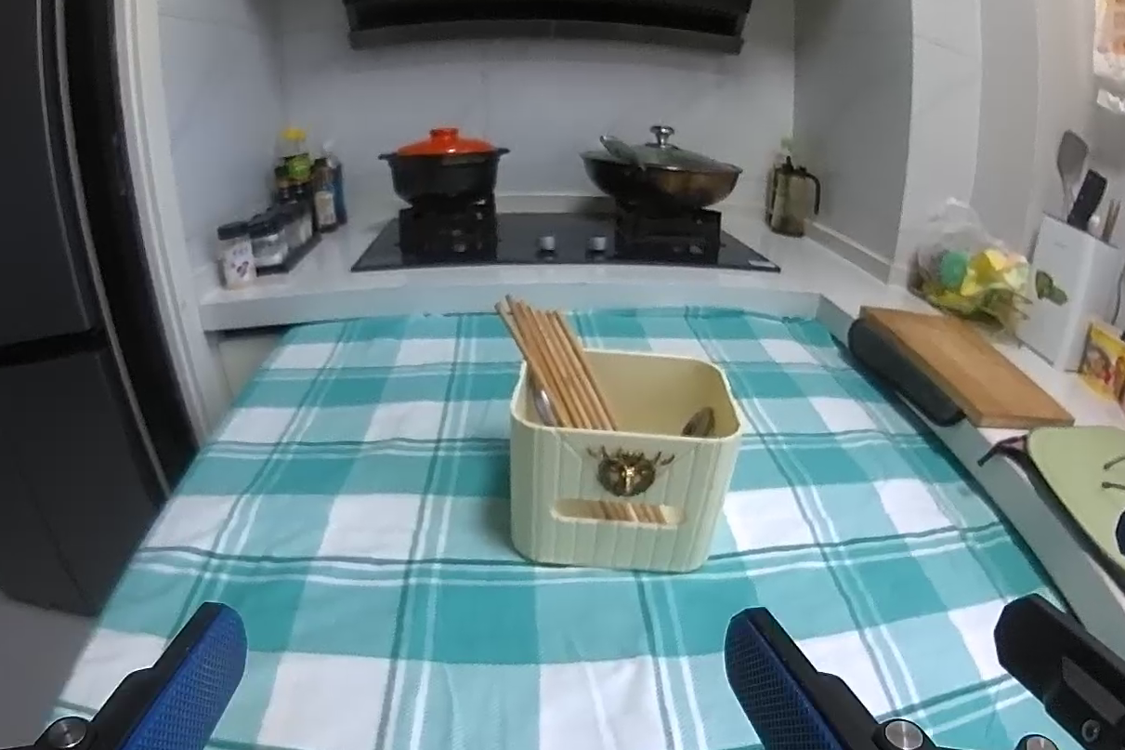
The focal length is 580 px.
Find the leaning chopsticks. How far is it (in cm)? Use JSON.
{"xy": [562, 376], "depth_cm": 45.0}
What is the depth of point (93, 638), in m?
0.359
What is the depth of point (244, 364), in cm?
90.0
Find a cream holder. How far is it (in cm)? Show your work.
Pixel: (622, 465)
Edges: (510, 453), (732, 467)
Span in the image = √((732 − 510)² + (467 − 453)²) = 222 px
Physical span ≈ 15.2 cm
Depth = focal length × physical span ÷ span in the image = 580 × 15.2 ÷ 222 = 39.7 cm
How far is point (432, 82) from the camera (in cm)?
111.7
